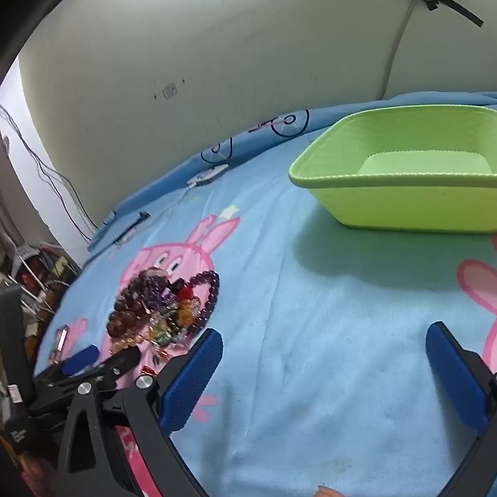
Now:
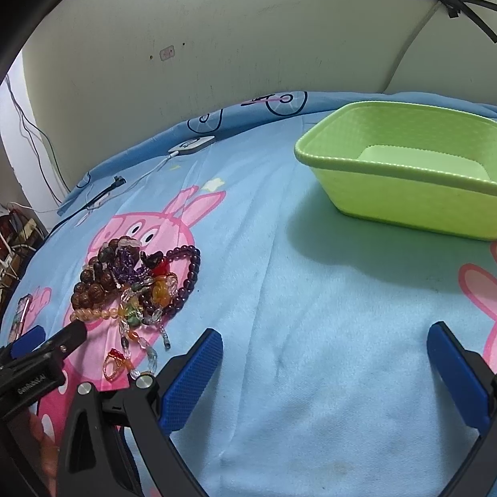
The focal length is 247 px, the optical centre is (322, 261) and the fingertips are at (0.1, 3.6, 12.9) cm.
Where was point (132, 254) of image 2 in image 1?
[159, 282]
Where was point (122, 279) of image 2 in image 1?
[151, 305]
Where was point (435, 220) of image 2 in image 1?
[430, 220]
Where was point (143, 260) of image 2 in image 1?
[169, 287]
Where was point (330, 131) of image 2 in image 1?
[325, 148]
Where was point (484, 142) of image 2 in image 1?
[481, 132]
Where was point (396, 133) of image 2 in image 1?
[394, 138]
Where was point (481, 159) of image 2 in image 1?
[481, 149]
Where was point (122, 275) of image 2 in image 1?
[151, 301]
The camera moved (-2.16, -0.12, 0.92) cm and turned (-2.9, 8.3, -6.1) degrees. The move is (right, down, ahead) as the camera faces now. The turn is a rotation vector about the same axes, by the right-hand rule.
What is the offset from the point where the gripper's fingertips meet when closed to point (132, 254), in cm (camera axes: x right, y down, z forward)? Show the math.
Same point in image 1: (159, 282)
Lens distortion: too large to triangulate
Depth by eye ≈ 16.4 cm
Right of the camera ≈ -16.2 cm
Down from the camera ≈ -0.6 cm
Offset = (right, down, depth) - fingertips = (-16.2, -0.6, 16.4) - (0.1, 3.6, 12.9) = (-16.3, -4.2, 3.5) cm
Between the fingers? no
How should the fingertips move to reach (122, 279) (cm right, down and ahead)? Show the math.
Same point in image 1: (151, 305)
Lens distortion: too large to triangulate
Depth by eye ≈ 14.3 cm
Right of the camera ≈ -15.4 cm
Down from the camera ≈ 1.4 cm
Offset = (right, down, depth) - fingertips = (-15.4, 1.4, 14.3) - (0.1, 3.6, 12.9) = (-15.5, -2.2, 1.4) cm
Between the fingers? no
